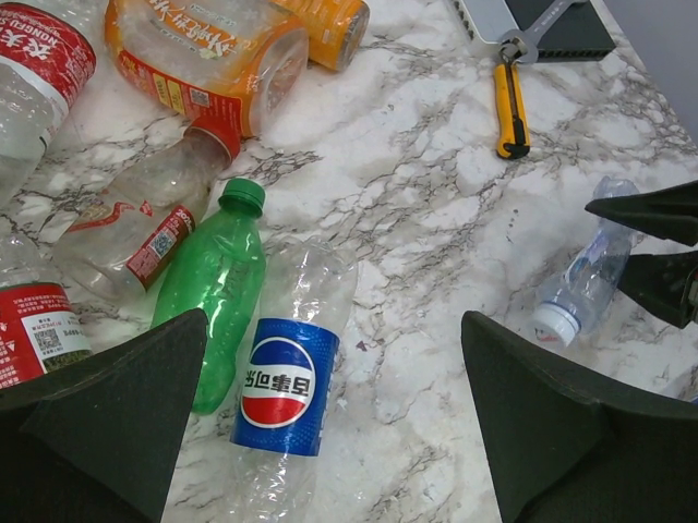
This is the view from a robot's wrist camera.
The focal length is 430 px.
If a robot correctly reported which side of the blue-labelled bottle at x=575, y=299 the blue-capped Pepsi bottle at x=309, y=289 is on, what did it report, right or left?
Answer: left
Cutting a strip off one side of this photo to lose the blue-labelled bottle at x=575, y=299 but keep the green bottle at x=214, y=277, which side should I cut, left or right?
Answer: right
